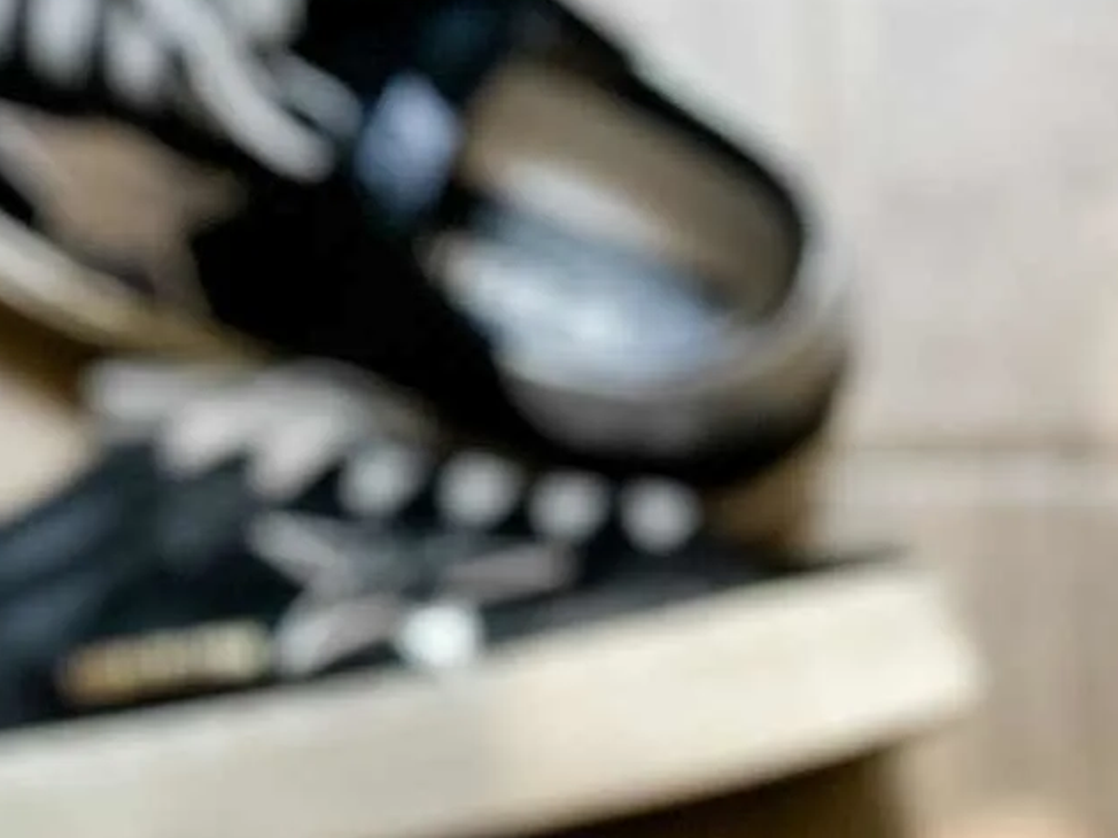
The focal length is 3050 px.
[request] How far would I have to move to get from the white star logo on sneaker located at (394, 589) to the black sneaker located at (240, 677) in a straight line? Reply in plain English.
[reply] A string stretched from the white star logo on sneaker located at (394, 589) to the black sneaker located at (240, 677) would measure 3.9 centimetres.
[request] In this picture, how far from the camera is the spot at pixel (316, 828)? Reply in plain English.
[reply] The z-distance from the camera to the spot at pixel (316, 828) is 64.2 centimetres.
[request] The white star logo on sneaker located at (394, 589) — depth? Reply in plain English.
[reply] The distance from the camera to the white star logo on sneaker located at (394, 589) comes out to 65.3 centimetres.
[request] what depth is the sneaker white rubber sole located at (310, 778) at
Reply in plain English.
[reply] The sneaker white rubber sole located at (310, 778) has a depth from the camera of 64.1 centimetres.
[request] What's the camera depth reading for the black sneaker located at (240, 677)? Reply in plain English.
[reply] The range from the camera to the black sneaker located at (240, 677) is 64.4 centimetres.
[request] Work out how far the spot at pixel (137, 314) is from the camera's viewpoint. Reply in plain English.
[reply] Relative to the camera, the spot at pixel (137, 314) sits at a depth of 67.4 centimetres.
